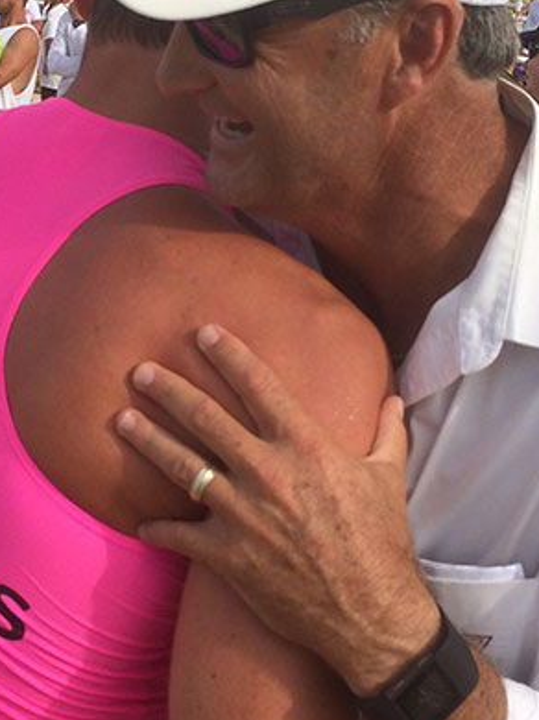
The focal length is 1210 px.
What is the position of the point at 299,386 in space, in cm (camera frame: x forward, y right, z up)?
(118, 3, -2)

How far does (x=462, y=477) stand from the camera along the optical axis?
1.35 m

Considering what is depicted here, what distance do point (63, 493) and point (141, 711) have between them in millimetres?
260

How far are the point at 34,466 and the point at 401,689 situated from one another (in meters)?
0.41

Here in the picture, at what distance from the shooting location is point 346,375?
1.21 m

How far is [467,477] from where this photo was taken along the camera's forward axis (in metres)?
1.34

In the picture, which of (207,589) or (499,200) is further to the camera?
(499,200)

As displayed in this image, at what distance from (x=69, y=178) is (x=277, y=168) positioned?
0.23m

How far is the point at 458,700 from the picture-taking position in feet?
3.94

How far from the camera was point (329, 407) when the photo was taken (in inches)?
46.9

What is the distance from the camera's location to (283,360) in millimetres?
1177

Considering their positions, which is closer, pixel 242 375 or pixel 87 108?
pixel 242 375

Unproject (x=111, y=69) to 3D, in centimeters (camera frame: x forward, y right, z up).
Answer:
(142, -19, 35)

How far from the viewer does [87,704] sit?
4.09 feet

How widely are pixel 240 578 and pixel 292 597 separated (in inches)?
2.0

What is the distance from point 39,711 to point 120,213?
512 millimetres

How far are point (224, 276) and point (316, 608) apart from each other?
1.07 feet

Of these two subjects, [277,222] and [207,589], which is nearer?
[207,589]

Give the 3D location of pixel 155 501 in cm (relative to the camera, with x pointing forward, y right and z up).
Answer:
(119, -11, -14)

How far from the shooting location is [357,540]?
3.80 ft

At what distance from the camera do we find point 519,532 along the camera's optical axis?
1.34 m
